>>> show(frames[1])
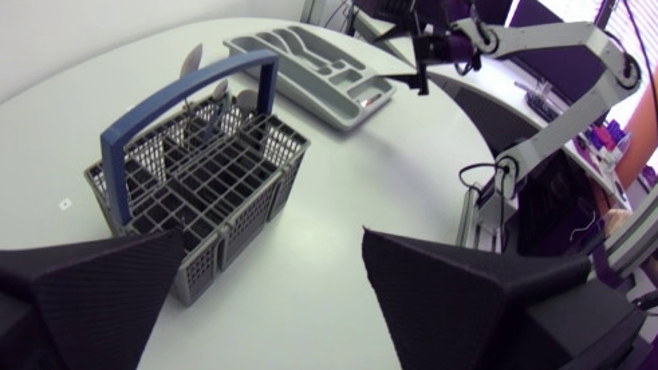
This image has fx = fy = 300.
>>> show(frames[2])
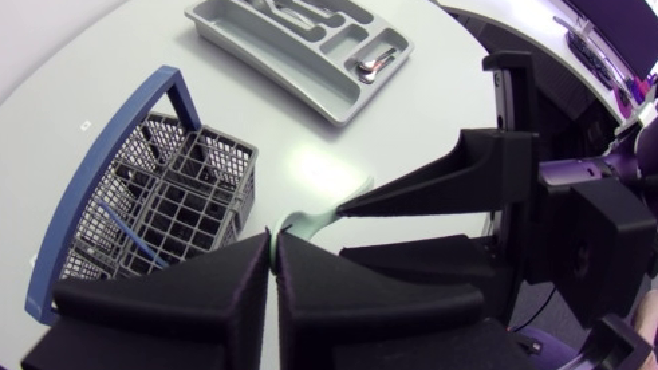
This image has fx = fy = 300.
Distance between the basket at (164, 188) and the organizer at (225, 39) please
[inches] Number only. 11.9
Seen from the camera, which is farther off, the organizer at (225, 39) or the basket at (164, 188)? organizer
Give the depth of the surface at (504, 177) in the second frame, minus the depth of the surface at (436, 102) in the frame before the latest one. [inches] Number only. -29.2
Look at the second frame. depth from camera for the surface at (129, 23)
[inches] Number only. 18.7
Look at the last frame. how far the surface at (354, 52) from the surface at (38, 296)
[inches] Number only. 20.6
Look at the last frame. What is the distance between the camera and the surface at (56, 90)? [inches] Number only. 14.8
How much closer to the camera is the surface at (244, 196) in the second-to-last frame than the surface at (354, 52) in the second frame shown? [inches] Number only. 7.5
